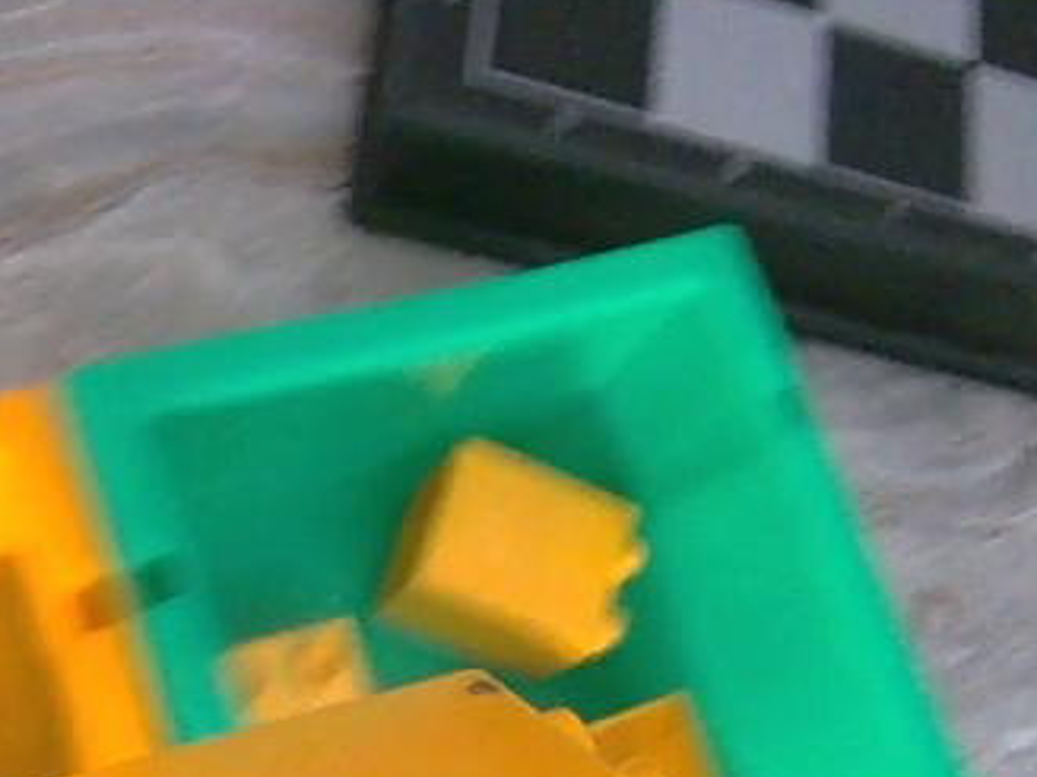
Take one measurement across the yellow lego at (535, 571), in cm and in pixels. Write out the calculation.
Actual size ≈ 4.4 cm
Edge pixels: (410, 520), (615, 604)
Size in pixels = sqrt((615 - 410)^2 + (604 - 520)^2) = 222 px
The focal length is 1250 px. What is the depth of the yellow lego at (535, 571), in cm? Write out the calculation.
Depth = focal length * actual size / size in pixels = 1250 * 4.4 / 222 = 24.8 cm
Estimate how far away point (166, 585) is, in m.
0.179
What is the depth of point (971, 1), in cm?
29.9
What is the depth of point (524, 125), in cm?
25.9
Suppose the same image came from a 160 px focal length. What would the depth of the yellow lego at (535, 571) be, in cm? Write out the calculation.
Depth = focal length * actual size / size in pixels = 160 * 4.4 / 222 = 3.2 cm
